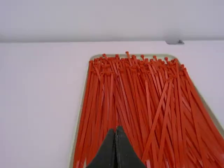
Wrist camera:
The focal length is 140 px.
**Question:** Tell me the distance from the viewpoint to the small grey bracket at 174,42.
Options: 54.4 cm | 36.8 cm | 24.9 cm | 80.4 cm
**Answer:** 54.4 cm

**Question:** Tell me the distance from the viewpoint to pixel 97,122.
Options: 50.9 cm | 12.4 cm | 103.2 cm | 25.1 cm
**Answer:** 25.1 cm

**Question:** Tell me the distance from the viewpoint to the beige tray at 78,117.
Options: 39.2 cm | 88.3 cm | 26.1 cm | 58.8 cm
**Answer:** 26.1 cm

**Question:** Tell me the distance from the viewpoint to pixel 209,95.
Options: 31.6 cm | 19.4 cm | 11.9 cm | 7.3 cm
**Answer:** 31.6 cm

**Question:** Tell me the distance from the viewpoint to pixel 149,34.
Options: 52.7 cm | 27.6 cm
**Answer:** 52.7 cm

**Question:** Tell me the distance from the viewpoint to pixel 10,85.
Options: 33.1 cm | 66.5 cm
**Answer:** 33.1 cm

